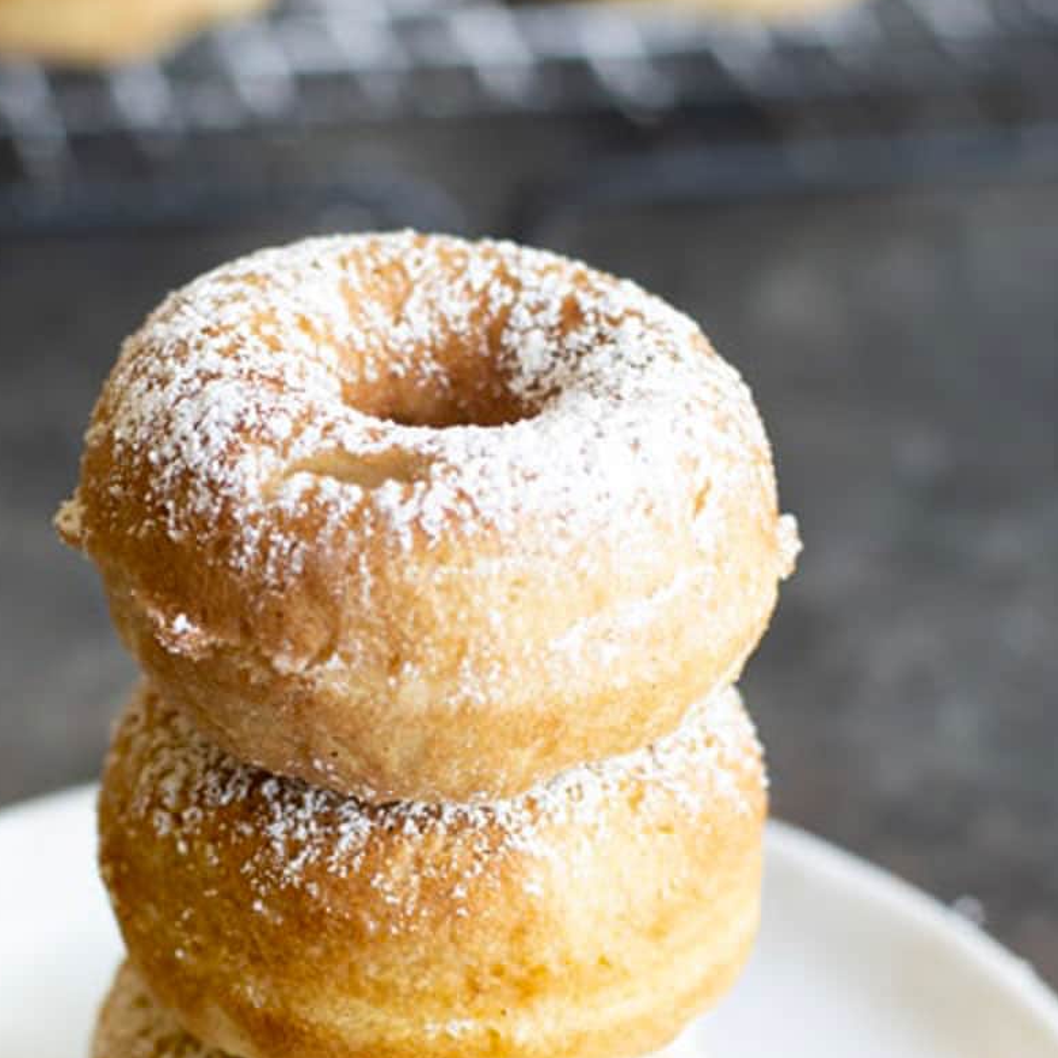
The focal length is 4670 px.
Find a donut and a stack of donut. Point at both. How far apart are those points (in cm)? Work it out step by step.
Donut: at (430, 512), depth ≈ 47.8 cm
Stack of donut: at (421, 813), depth ≈ 50.4 cm
Offset across the image ≈ 3.1 cm
Depth offset = 50.4 - 47.8 = 2.6 cm
Distance = √(offset across the image² + depth offset²) = √(3.1² + 2.6²) = 4.0 cm
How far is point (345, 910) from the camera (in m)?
0.503
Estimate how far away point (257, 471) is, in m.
0.483
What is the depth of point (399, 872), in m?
0.502
